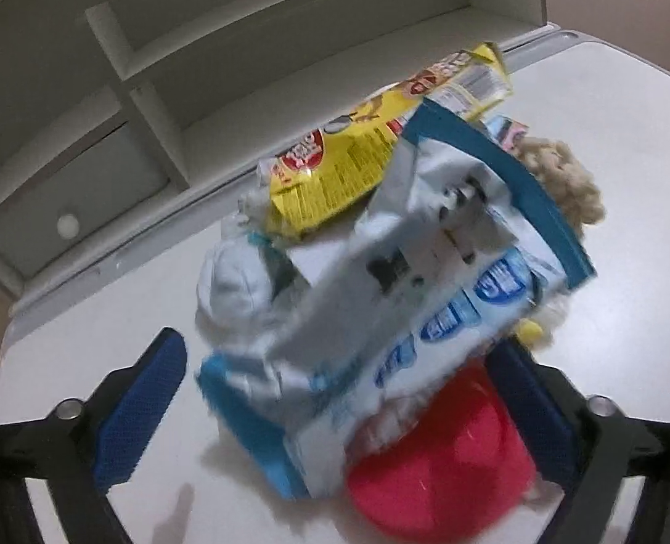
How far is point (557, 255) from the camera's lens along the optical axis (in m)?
0.115

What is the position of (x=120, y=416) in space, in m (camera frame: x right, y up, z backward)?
(-0.048, -0.034, -0.071)

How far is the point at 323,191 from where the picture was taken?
178 mm

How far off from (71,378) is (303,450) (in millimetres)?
228

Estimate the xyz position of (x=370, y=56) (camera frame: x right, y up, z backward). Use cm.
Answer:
(4.5, 26.5, -41.2)

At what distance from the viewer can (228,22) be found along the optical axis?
25.4 cm

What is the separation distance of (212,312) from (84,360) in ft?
0.470

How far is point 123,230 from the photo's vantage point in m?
0.330

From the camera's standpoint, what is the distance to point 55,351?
265mm

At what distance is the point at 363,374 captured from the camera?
12.4 centimetres

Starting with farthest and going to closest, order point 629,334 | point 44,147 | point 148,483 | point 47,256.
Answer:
point 47,256 → point 44,147 → point 148,483 → point 629,334

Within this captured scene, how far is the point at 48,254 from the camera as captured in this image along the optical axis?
33.0cm

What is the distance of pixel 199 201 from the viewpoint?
0.325 metres

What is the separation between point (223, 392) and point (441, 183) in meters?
0.113

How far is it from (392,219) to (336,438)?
0.249 feet

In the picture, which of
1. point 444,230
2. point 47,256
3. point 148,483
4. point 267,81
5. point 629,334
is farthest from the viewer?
point 267,81

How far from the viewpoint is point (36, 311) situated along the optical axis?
0.306 metres

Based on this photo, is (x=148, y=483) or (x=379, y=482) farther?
(x=148, y=483)

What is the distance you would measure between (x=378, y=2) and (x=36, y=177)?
18.17 inches

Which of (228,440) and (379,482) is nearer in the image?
(379,482)

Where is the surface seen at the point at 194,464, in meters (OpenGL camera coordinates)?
(-0.077, -0.111, -0.184)

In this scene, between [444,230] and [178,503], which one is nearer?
[444,230]

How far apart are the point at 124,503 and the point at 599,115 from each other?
17.88 inches
